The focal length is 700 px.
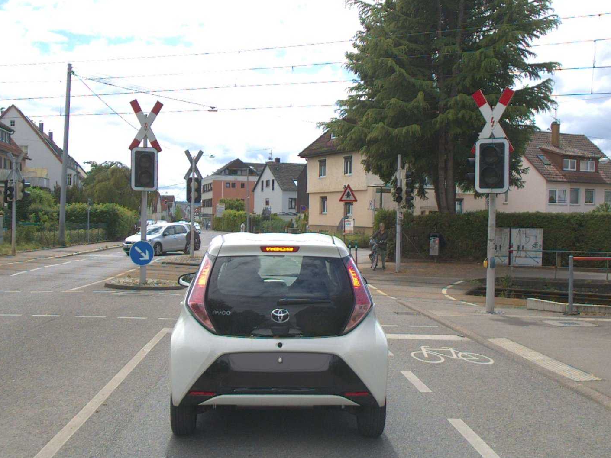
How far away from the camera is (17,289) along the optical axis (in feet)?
53.0

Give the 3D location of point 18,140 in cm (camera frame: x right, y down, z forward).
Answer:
(-3251, -960, 7815)

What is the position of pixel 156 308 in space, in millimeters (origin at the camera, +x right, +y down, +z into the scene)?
(-2806, 1428, 13034)

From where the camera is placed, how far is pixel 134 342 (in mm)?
9244

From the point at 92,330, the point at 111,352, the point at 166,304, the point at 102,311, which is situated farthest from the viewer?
the point at 166,304

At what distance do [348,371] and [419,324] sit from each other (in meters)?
7.44

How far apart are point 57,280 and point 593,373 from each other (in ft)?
51.2

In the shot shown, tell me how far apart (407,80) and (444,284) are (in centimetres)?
768

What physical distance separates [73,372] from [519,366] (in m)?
4.98

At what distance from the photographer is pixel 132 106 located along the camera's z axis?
16.5m

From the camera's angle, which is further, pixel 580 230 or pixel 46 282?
pixel 580 230

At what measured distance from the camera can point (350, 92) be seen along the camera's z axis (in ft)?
91.1

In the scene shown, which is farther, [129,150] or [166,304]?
[129,150]

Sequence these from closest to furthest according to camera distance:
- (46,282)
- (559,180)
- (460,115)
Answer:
(46,282) → (460,115) → (559,180)

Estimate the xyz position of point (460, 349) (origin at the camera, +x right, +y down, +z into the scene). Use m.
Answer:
(2.04, 1.51, 9.25)

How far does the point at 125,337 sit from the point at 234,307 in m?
5.18

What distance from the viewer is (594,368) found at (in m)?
8.01

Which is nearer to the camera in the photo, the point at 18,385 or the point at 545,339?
the point at 18,385

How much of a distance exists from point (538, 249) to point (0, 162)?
50600 mm

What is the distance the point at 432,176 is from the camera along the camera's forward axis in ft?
106

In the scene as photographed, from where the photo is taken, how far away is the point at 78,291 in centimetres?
1597

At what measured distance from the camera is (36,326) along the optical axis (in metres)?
10.4

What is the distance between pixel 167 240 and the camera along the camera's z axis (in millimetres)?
33328
